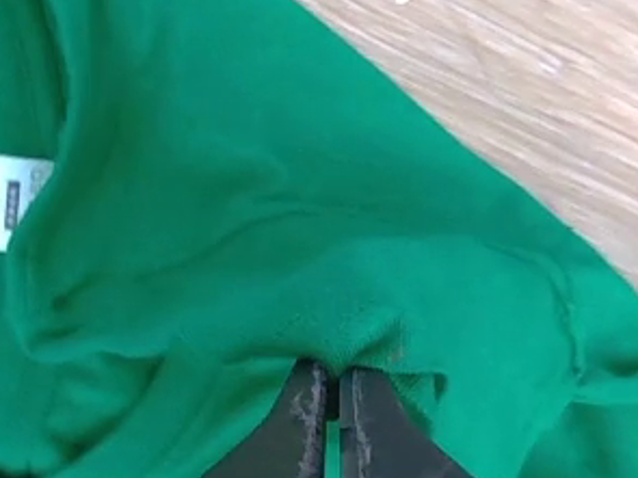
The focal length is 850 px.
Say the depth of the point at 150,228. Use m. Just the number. 0.279
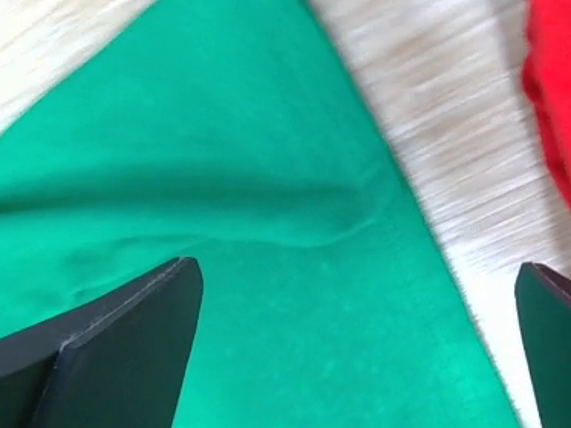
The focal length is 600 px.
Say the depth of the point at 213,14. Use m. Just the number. 0.254
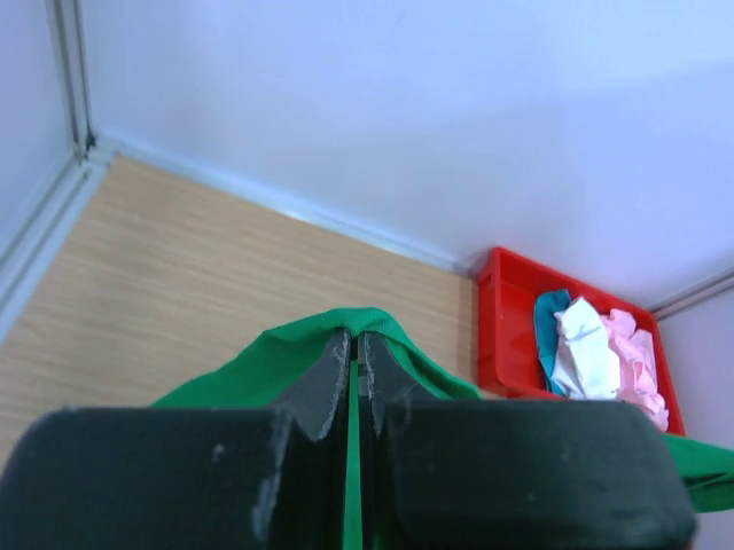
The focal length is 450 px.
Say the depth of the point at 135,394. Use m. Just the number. 0.572
